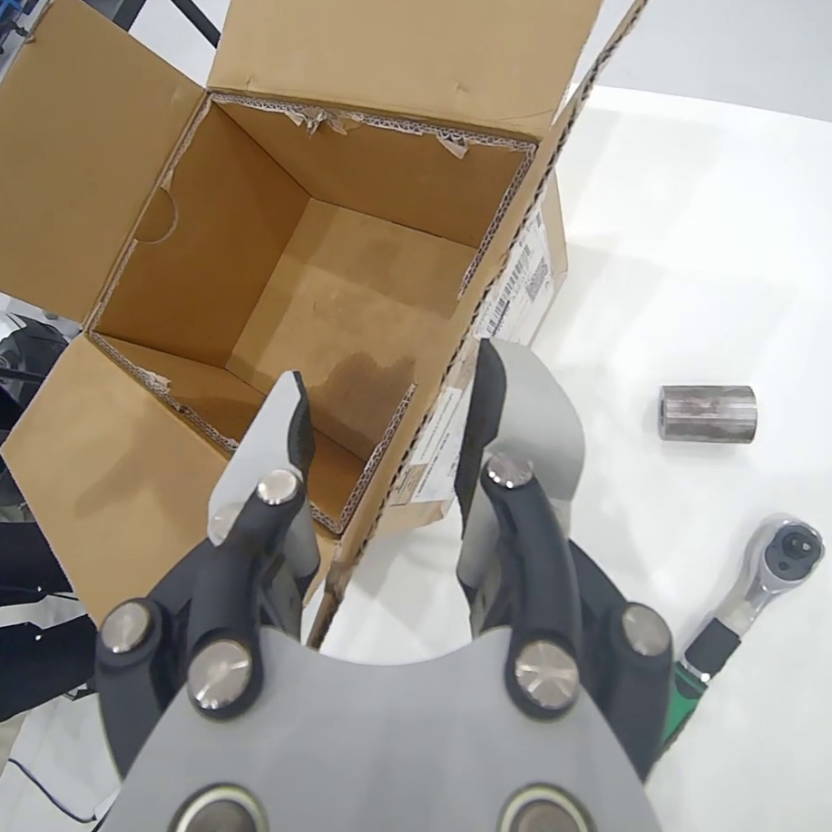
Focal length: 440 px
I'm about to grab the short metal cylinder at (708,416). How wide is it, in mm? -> 36 millimeters.
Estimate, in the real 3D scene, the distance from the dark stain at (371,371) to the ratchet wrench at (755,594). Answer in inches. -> 12.7 inches.
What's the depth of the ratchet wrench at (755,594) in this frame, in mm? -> 268 millimeters.
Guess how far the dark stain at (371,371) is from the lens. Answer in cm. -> 41.0 centimeters.
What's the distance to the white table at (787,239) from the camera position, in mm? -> 297 millimeters.
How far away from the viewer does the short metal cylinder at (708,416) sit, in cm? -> 27.2 centimeters.
